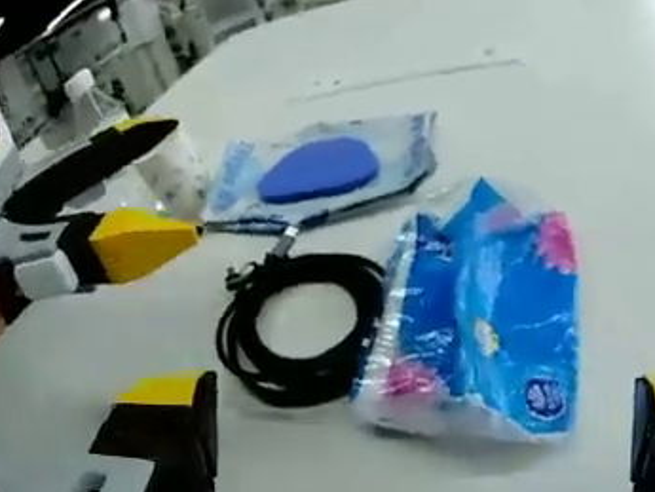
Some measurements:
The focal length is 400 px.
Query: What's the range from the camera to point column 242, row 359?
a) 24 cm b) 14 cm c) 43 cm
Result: a)
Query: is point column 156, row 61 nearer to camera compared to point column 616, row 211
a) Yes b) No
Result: b)
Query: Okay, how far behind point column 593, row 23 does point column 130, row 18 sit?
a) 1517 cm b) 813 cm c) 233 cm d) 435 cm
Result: c)
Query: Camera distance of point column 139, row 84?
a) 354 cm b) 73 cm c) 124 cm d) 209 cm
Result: a)
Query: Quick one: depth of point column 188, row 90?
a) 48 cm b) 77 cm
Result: b)
